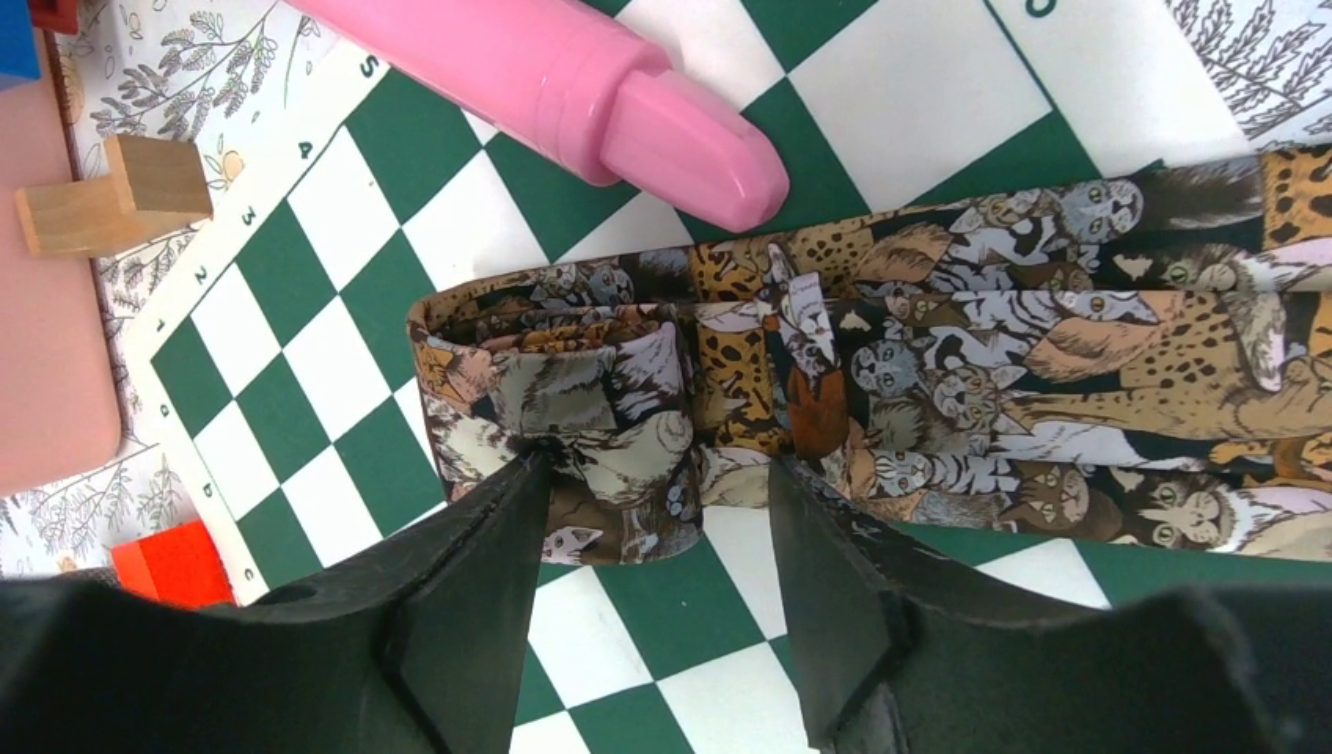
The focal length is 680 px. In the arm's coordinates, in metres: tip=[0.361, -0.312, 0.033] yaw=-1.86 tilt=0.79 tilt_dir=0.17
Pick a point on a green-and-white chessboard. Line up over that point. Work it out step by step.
Green-and-white chessboard: at (958, 98)
Spot straight below the gripper: (659, 469)
Offset right in the picture ≈ 0.056 m
Offset up in the picture ≈ 0.076 m
Picture right, in the arm's axes = (cos(yaw), sin(yaw)) = (cos(-1.86), sin(-1.86)) = (-0.285, -0.958)
Picture up, in the arm's axes = (-sin(yaw), cos(yaw)) = (0.958, -0.285)
Move = offset right · picture right + offset up · picture up = 0.056 · (-0.285, -0.958) + 0.076 · (0.958, -0.285) = (0.057, -0.075) m
New position = tip + move = (0.361, -0.312) + (0.057, -0.075) = (0.418, -0.387) m
Length of the move = √(0.057² + (-0.075)²) = 0.094 m
Lined up to begin with (within 0.02 m)? 0.094 ≥ 0.02, so no
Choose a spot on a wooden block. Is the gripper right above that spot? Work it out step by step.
Wooden block: at (85, 219)
Spot straight below the gripper: (659, 469)
Offset right in the picture ≈ -0.240 m
Offset up in the picture ≈ 0.061 m
Picture right, in the arm's axes = (cos(yaw), sin(yaw)) = (cos(-1.86), sin(-1.86)) = (-0.285, -0.958)
Picture up, in the arm's axes = (-sin(yaw), cos(yaw)) = (0.958, -0.285)
Move = offset right · picture right + offset up · picture up = -0.240 · (-0.285, -0.958) + 0.061 · (0.958, -0.285) = (0.127, 0.213) m
New position = tip + move = (0.361, -0.312) + (0.127, 0.213) = (0.488, -0.099) m
Length of the move = √(0.127² + 0.213²) = 0.248 m
Lined up (within 0.02 m)? 0.248 ≥ 0.02, so no
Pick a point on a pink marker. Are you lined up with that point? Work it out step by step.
Pink marker: at (534, 62)
Spot straight below the gripper: (659, 469)
Offset right in the picture ≈ -0.022 m
Offset up in the picture ≈ 0.084 m
Picture right, in the arm's axes = (cos(yaw), sin(yaw)) = (cos(-1.86), sin(-1.86)) = (-0.285, -0.958)
Picture up, in the arm's axes = (-sin(yaw), cos(yaw)) = (0.958, -0.285)
Move = offset right · picture right + offset up · picture up = -0.022 · (-0.285, -0.958) + 0.084 · (0.958, -0.285) = (0.087, -0.003) m
New position = tip + move = (0.361, -0.312) + (0.087, -0.003) = (0.448, -0.315) m
Length of the move = √(0.087² + (-0.003)²) = 0.087 m
Lined up (within 0.02 m)? 0.087 ≥ 0.02, so no
